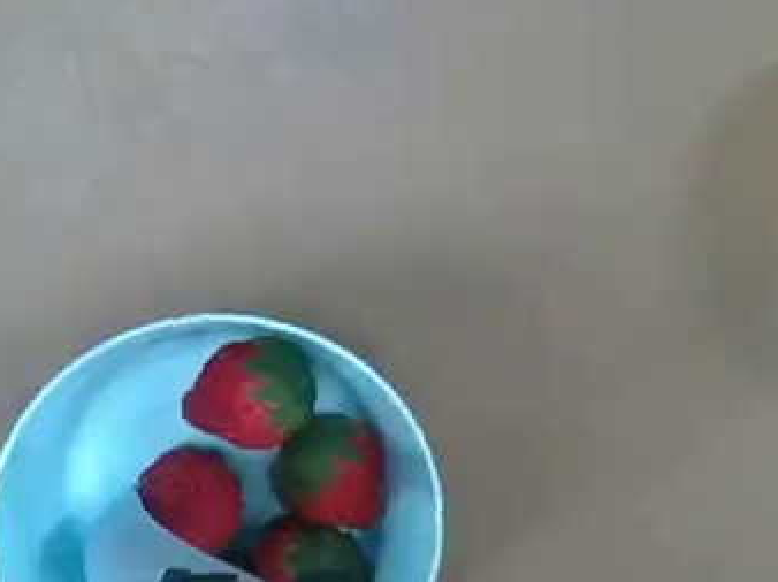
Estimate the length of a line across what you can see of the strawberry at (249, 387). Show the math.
Real span: about 3.2 cm
Opposite edges: (205, 366), (308, 417)
Apparent span = sqrt((308 - 205)^2 + (417 - 366)^2) = 115 px
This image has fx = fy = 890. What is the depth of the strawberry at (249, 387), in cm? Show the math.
Distance from the camera = focal length * real span / apparent span = 890 * 3.2 / 115 = 24.8 cm
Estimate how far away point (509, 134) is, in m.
0.275
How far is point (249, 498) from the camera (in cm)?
27.1
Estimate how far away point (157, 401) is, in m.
0.262
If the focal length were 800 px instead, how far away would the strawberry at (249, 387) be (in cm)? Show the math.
Distance from the camera = focal length * real span / apparent span = 800 * 3.2 / 115 = 22.3 cm
